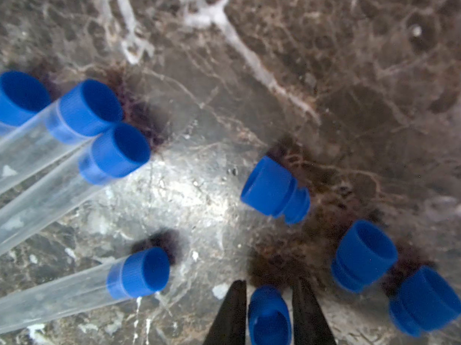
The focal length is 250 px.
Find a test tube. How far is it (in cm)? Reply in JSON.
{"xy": [119, 151], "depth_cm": 7.9}
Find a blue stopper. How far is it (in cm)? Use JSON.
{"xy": [14, 96], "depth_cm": 8.2}
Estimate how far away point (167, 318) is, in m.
0.114
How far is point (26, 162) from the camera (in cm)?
10.0
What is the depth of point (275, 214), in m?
0.079
